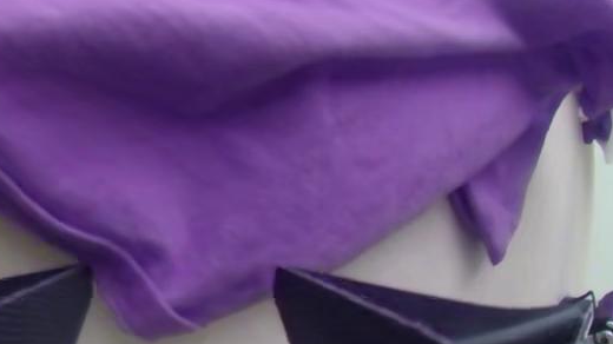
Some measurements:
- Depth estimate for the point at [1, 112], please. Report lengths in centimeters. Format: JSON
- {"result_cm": 7.0}
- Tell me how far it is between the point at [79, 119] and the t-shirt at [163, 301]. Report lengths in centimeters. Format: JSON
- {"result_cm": 5.1}
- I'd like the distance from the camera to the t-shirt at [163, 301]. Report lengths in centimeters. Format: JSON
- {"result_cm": 9.7}
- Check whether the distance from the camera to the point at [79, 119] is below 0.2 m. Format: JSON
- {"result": true}
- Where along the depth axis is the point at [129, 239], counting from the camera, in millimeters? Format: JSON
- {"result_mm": 91}
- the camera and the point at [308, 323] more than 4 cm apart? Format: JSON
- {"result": true}
